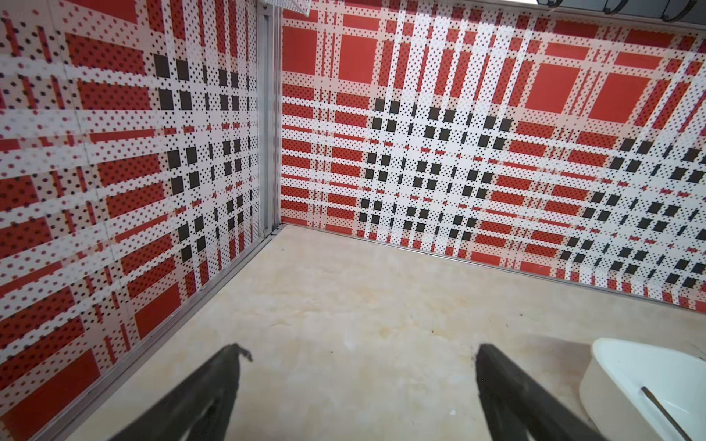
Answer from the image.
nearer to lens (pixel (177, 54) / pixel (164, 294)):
pixel (177, 54)
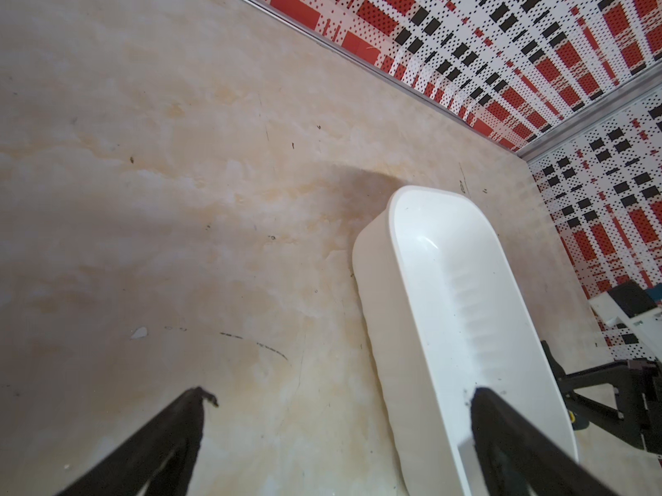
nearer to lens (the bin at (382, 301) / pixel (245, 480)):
pixel (245, 480)
